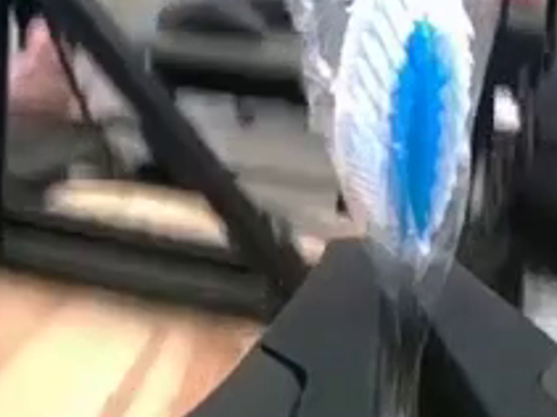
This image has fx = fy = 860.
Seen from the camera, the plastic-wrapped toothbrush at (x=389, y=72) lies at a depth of 3.5 in.
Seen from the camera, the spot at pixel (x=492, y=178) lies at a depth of 19.6 in.
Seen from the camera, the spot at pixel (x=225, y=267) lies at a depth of 22.5 in.
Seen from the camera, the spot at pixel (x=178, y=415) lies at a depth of 18.0 in.
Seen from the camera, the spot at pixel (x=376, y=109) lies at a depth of 3.6 in.
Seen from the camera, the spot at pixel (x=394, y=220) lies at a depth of 3.6 in.
